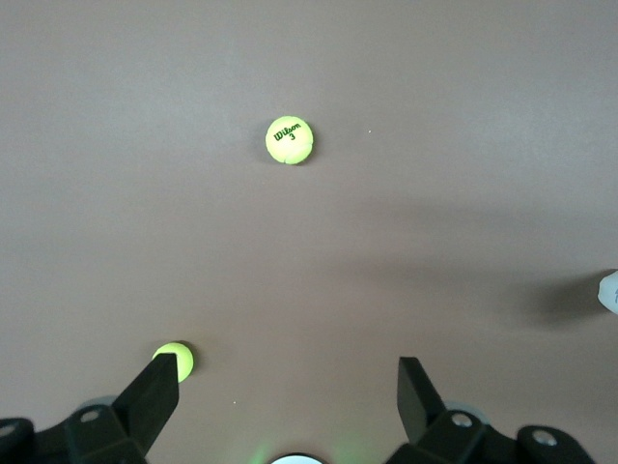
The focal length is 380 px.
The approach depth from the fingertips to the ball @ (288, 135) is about 14.7 inches.
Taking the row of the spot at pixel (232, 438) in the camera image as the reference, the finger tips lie above it.
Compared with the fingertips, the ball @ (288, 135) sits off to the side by 0.9 inches to the left.
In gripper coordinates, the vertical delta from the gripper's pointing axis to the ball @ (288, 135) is 6.7 inches up.
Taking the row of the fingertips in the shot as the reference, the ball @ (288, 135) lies above it.
